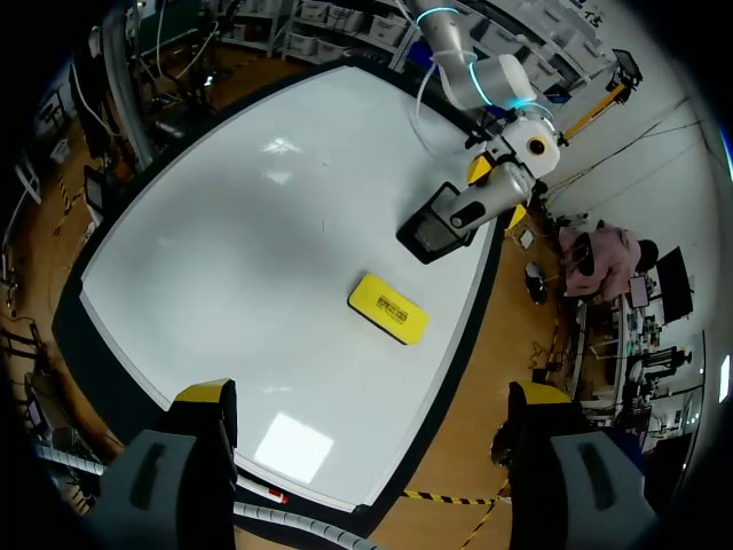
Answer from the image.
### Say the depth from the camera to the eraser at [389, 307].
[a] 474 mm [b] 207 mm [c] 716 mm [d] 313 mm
[d] 313 mm

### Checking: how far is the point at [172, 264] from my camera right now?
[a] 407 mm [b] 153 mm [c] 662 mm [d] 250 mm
[d] 250 mm

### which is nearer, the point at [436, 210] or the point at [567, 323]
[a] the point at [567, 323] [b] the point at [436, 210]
[b] the point at [436, 210]

